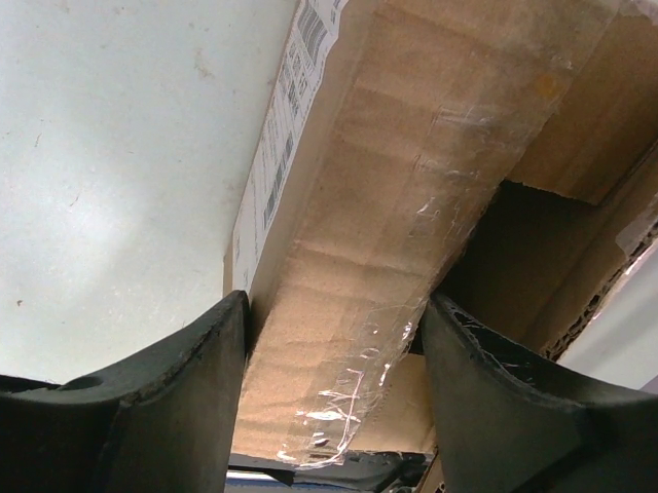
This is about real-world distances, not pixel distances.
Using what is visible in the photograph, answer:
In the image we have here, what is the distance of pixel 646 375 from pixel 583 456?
734mm

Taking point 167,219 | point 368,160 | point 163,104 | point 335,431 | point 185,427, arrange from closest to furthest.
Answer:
point 185,427
point 368,160
point 335,431
point 163,104
point 167,219

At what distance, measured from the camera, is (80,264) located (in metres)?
0.228

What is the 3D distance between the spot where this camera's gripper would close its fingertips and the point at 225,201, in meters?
0.110

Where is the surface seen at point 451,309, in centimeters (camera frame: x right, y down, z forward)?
(3.4, 1.7, 12.0)

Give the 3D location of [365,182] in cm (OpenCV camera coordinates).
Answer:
(0.9, -1.6, 10.9)

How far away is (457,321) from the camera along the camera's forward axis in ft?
0.364

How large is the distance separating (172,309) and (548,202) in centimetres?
21.1

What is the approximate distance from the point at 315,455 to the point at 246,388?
4.3 cm

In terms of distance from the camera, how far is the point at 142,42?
0.179 metres

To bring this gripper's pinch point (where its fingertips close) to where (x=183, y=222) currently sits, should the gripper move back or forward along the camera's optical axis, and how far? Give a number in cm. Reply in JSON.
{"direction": "forward", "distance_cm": 8.3}

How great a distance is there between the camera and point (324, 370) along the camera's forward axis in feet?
0.454

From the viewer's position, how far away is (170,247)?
239 millimetres

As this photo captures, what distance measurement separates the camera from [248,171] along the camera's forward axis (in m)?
0.228

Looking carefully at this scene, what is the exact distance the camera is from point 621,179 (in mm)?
126

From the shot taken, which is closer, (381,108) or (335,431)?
(381,108)

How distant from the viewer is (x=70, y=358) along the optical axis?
10.28 inches

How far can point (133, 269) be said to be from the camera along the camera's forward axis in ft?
0.785

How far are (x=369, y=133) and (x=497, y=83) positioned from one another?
0.100 ft

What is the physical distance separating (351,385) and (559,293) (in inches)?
2.85

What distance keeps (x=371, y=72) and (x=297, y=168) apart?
1.20 inches

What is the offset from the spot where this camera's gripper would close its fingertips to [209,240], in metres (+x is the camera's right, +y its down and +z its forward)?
(-0.068, -0.021, 0.095)

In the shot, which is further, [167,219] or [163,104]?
[167,219]

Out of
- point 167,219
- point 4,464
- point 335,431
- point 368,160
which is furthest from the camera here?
point 167,219

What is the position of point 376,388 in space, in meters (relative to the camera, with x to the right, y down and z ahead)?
(0.016, 0.048, 0.147)

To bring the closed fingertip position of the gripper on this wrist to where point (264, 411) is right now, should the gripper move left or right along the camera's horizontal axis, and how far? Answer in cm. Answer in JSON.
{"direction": "left", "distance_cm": 2.3}

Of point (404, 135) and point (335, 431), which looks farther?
point (335, 431)
